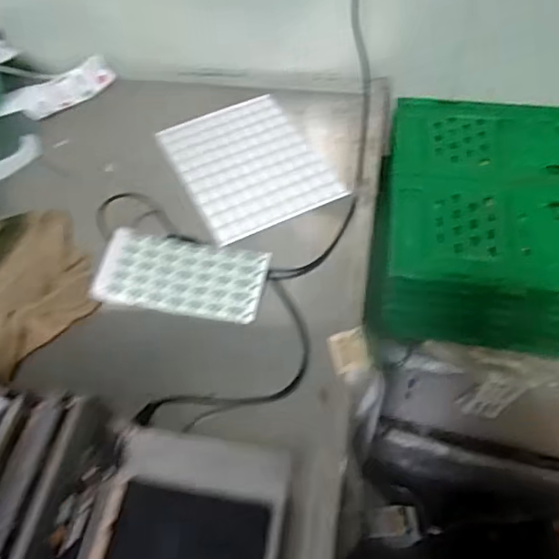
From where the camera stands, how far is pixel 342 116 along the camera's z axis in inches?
36.92

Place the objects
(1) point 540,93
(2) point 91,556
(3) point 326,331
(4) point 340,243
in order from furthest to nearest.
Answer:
(1) point 540,93 > (4) point 340,243 > (3) point 326,331 > (2) point 91,556

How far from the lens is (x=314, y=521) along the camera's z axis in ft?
1.787

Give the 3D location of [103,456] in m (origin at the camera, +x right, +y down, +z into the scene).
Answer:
(-0.153, 0.154, 0.498)

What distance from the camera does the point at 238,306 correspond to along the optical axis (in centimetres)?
73.7

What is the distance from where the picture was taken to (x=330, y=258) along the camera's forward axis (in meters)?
0.777

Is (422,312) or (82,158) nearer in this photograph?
(422,312)

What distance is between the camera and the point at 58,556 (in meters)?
0.448

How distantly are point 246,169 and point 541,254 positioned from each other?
0.450m

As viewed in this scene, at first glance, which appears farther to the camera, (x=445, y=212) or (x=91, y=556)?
(x=445, y=212)

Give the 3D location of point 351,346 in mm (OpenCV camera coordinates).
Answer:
(82, 76, 652)

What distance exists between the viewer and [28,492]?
0.430 m

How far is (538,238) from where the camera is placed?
0.826 meters

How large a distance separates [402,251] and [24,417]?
0.528 m

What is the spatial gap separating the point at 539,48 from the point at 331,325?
75.9cm

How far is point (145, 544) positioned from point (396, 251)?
1.680 feet

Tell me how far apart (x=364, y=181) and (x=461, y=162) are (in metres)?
0.176

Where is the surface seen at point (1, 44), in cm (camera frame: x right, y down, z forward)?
(-47.3, -40.1, 97.8)

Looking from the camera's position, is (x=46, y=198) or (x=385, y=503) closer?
(x=46, y=198)

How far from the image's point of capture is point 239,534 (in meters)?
0.477

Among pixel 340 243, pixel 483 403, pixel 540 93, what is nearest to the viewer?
pixel 340 243

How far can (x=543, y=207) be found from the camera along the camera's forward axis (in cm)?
85.1

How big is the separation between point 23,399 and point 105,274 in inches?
11.39
